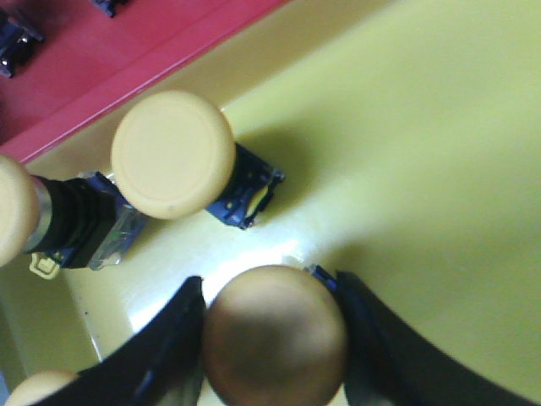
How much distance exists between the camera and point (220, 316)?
0.10 metres

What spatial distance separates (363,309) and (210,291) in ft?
0.38

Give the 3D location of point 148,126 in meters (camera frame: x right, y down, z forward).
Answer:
(-0.035, -0.020, 0.124)

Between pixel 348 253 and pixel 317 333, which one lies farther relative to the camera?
pixel 348 253

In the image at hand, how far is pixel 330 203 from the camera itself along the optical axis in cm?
18.8

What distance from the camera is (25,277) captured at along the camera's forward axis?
19.5 centimetres

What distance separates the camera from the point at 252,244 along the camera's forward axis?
0.634 feet

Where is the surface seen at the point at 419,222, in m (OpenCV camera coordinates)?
(0.065, 0.012, 0.179)

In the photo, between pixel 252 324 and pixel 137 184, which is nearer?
pixel 252 324

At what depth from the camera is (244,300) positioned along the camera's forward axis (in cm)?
9.8

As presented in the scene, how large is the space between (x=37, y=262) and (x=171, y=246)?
0.184 feet

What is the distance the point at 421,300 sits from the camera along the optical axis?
175 millimetres

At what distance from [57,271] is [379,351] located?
0.14 meters

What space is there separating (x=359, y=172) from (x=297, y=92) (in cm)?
4.8

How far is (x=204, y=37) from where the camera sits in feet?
0.57

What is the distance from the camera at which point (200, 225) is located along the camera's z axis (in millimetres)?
200

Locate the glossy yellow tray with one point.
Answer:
(422, 185)

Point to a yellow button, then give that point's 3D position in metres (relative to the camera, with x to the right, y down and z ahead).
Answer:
[275, 336], at (0.002, 0.032, 0.095)

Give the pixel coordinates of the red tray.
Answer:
[126, 59]

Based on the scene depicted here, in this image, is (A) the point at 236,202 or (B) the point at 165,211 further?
(A) the point at 236,202
